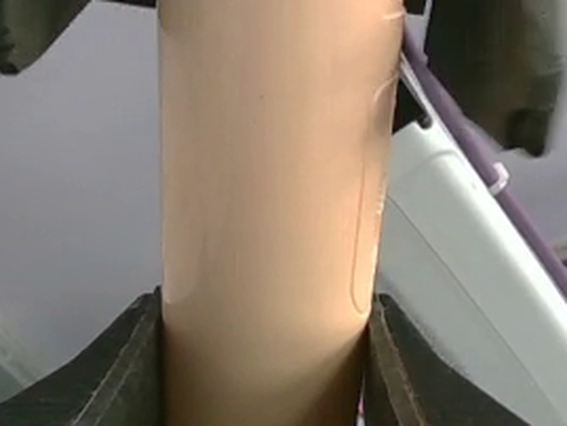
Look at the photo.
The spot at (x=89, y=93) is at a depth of 61 cm.
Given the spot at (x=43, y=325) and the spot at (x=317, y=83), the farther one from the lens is the spot at (x=43, y=325).
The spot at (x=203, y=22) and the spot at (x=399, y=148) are 18 cm apart.
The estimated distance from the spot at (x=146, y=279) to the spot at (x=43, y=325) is 11 cm.
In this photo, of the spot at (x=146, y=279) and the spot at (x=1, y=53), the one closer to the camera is the spot at (x=1, y=53).
